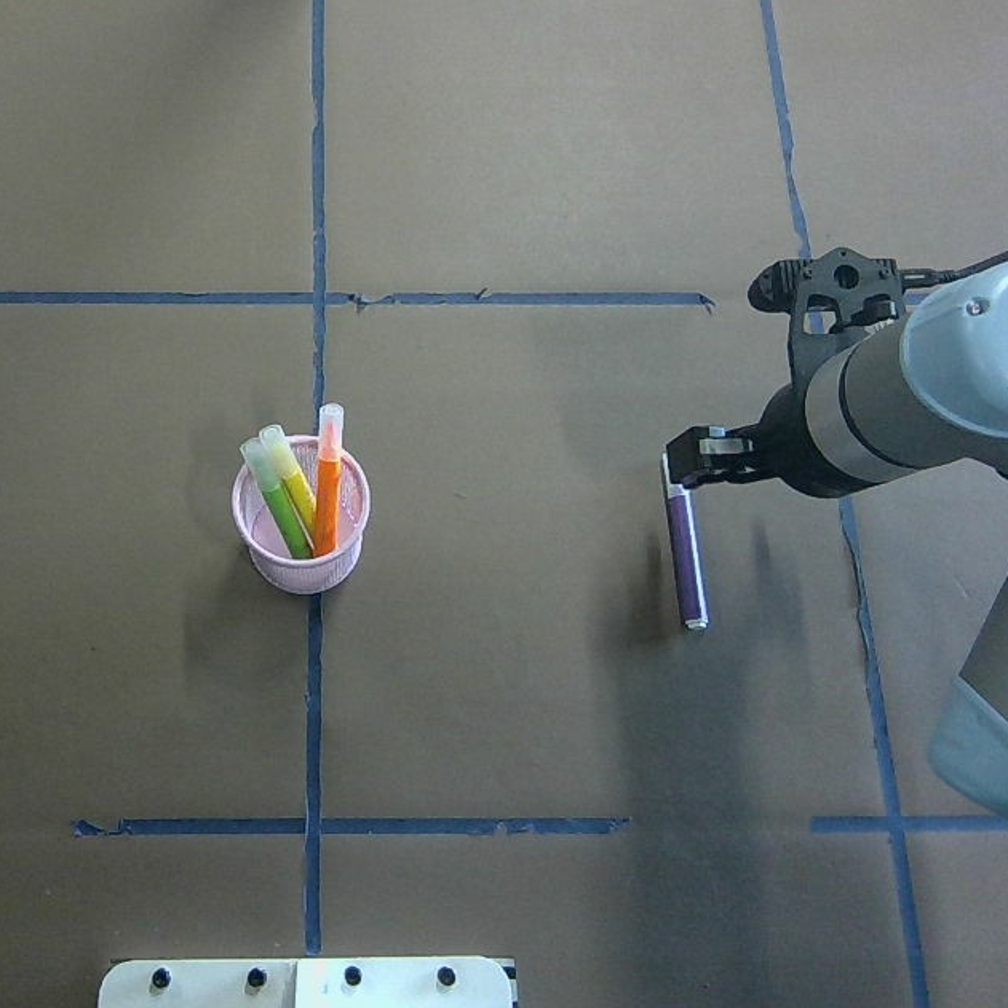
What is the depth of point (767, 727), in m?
0.784
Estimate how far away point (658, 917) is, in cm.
73.7
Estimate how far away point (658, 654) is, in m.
0.798
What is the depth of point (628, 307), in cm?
89.8
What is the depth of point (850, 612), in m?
0.815
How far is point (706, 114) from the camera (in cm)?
96.8
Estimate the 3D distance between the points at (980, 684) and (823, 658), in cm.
27.7
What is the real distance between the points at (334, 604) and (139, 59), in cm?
51.2
